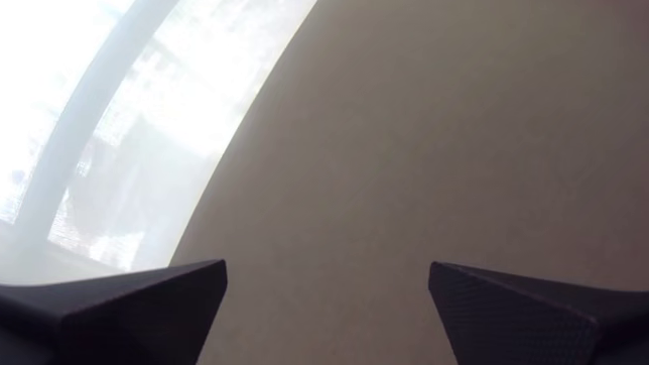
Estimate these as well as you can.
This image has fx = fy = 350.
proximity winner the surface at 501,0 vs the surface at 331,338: the surface at 331,338
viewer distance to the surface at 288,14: 542 mm
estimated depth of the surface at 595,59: 192 mm
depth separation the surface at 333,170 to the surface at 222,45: 203 mm
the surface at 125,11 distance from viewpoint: 399 mm
